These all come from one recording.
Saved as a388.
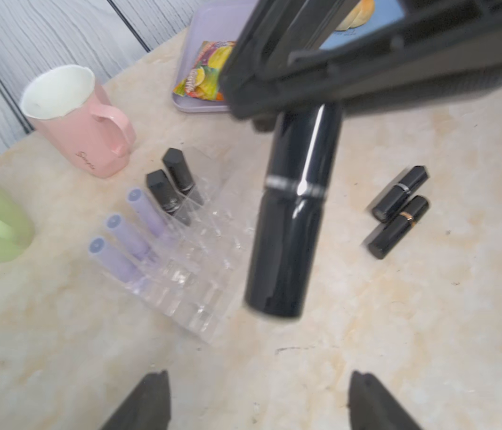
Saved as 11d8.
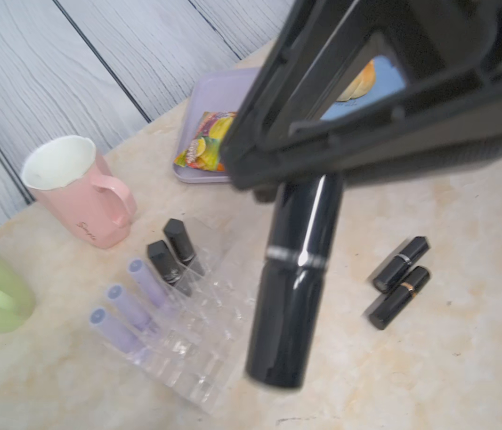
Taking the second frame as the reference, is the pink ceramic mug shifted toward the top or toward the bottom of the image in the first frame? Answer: toward the top
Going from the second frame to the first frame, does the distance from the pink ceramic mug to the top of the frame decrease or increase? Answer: decrease
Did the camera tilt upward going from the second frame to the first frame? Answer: no
